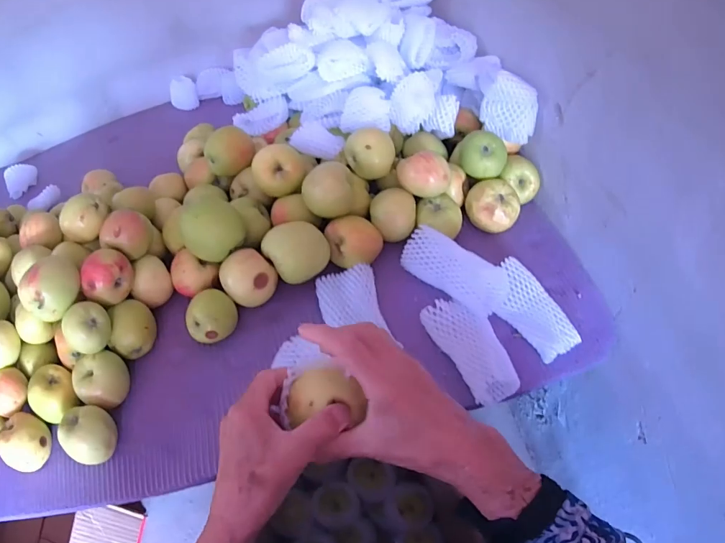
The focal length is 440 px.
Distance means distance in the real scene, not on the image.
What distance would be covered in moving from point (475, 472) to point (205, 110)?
0.791m

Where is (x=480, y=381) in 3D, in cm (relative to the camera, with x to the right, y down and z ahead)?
(11.6, 10.4, 41.0)

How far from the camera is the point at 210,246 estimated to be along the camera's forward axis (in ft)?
1.546

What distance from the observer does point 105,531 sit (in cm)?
51.0

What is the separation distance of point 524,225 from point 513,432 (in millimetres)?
488

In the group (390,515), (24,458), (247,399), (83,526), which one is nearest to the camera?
(247,399)

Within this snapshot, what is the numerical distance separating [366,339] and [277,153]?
0.306 m

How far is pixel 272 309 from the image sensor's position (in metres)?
0.492

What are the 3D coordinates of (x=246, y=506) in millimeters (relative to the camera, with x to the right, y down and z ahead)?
(-74, 153, 253)

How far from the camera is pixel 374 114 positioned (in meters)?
0.568

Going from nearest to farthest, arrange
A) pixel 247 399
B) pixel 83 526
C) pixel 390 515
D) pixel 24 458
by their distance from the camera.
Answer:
pixel 247 399 → pixel 24 458 → pixel 83 526 → pixel 390 515

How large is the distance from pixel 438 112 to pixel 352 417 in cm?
42.5

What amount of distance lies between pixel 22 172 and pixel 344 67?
2.192ft

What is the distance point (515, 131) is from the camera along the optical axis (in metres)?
0.536

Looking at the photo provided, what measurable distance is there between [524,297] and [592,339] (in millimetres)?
105

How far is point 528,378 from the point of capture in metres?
0.461

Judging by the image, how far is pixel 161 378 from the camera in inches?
17.59

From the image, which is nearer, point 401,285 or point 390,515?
point 401,285

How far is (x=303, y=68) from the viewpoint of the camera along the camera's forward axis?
2.009 feet

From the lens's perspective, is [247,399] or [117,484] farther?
[117,484]

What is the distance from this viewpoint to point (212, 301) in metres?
0.448

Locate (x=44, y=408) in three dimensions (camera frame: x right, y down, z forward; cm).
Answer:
(-34.9, 14.2, 37.8)

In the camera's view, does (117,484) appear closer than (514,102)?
Yes
